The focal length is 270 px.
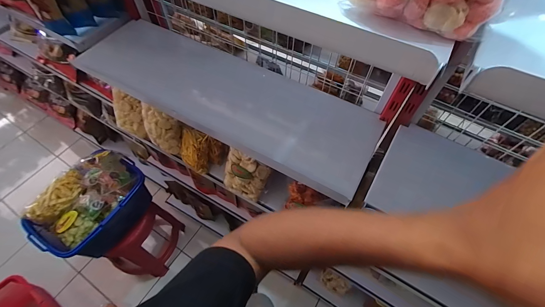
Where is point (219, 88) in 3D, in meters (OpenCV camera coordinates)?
(-0.302, -0.365, 1.511)

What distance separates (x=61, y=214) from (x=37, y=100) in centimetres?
166.0

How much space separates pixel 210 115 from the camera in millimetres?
1580

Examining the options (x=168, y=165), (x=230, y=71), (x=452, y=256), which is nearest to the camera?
(x=452, y=256)

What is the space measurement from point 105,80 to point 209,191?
0.626 m

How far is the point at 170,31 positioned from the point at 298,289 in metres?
1.512

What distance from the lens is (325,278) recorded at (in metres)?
1.403

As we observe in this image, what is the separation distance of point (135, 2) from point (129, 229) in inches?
35.62

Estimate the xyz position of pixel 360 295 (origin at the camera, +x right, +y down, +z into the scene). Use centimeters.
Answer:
(44.7, 71.9, 135.6)

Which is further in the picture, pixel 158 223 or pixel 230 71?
pixel 158 223

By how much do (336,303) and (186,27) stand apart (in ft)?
5.065

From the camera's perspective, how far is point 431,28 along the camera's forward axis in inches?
10.90

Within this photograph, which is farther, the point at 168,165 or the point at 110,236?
the point at 168,165

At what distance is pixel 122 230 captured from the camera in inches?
45.42

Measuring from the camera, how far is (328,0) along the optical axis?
32.6cm

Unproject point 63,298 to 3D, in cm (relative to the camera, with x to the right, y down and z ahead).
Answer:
(-119.9, 83.2, 153.4)

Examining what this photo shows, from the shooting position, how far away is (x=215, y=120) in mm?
1608

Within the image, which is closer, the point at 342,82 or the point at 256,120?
the point at 342,82

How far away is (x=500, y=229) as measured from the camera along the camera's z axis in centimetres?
14.5

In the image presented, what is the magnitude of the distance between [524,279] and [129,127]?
112.9 centimetres

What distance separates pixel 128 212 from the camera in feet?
3.767

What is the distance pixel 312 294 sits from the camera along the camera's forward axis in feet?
5.016

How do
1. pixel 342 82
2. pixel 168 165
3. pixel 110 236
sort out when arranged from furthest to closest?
pixel 168 165
pixel 110 236
pixel 342 82
